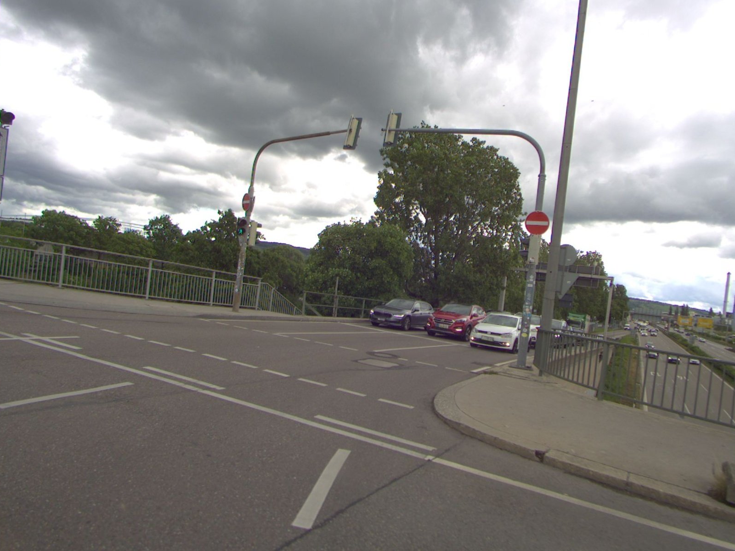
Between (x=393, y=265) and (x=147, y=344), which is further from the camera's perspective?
(x=393, y=265)

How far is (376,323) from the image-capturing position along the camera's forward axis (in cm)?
2093

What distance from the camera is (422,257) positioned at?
47.6 metres

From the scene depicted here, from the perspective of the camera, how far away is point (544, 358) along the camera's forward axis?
993 centimetres

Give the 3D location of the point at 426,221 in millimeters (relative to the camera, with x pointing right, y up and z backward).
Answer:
(6330, 5459, -47690)

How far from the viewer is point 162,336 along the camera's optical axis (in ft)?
31.6

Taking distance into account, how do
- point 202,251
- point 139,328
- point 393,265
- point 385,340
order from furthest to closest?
1. point 393,265
2. point 202,251
3. point 385,340
4. point 139,328

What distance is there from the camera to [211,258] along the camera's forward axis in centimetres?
2278

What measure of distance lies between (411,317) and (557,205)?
10.3m

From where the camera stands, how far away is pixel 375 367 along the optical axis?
9120 millimetres

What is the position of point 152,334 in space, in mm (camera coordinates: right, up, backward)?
(-4510, -1201, -9699)

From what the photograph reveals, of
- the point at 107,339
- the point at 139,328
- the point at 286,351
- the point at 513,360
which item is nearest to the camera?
the point at 107,339

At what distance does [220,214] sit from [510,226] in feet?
104

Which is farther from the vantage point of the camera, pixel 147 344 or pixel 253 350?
pixel 253 350

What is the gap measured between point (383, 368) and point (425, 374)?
0.84 m

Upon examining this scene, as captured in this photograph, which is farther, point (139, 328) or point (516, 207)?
point (516, 207)

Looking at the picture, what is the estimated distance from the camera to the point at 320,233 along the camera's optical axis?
33084 millimetres

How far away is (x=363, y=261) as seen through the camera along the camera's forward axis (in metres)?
31.3

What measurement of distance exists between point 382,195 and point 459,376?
123 feet

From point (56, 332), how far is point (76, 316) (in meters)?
2.76

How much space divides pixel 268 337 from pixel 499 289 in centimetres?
3782

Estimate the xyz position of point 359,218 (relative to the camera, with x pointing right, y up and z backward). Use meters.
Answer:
(-0.53, 4.01, -33.55)

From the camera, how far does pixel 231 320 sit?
49.0 ft
